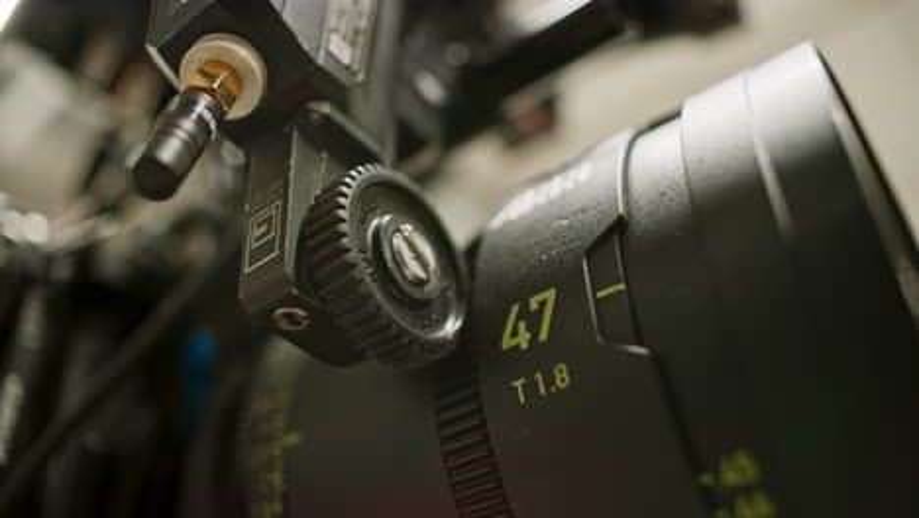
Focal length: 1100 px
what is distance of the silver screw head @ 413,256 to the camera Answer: 0.196 meters
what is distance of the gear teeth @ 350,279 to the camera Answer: 0.182 meters
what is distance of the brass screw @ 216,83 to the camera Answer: 0.183 meters
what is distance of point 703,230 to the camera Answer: 0.174 meters
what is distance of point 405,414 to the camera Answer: 0.201 meters
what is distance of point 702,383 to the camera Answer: 0.169 meters
